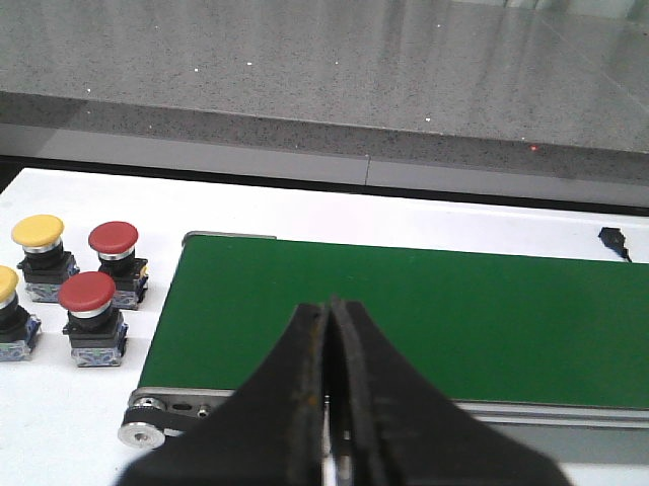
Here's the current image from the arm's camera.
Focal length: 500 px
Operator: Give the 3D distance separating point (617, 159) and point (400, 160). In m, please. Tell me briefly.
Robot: The 3D distance between point (617, 159) and point (400, 160) comes to 0.251 m.
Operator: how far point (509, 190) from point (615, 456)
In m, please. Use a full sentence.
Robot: A straight line from point (509, 190) to point (615, 456) would be 0.336 m long.
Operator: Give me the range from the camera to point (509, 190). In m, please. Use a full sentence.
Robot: From the look of it, point (509, 190) is 0.631 m from the camera.
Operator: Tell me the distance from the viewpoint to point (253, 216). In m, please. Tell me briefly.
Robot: The camera sees point (253, 216) at a depth of 0.569 m.
